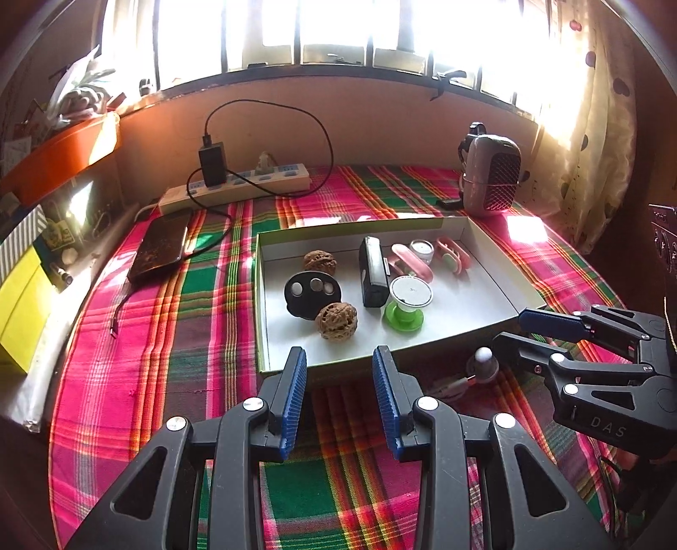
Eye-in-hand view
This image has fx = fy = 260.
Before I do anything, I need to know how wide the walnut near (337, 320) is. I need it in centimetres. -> about 2.9cm
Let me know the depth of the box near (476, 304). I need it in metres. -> about 0.226m
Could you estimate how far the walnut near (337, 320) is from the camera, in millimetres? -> about 177mm
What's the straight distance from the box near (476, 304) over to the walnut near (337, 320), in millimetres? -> about 141mm
